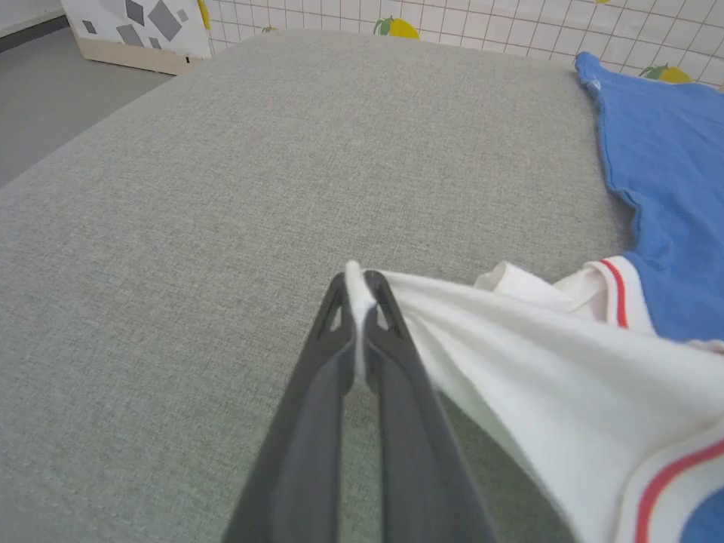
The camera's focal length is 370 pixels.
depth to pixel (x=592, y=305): 15.4cm
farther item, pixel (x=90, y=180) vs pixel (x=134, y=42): Pixel (x=134, y=42)
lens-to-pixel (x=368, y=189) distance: 21.8cm
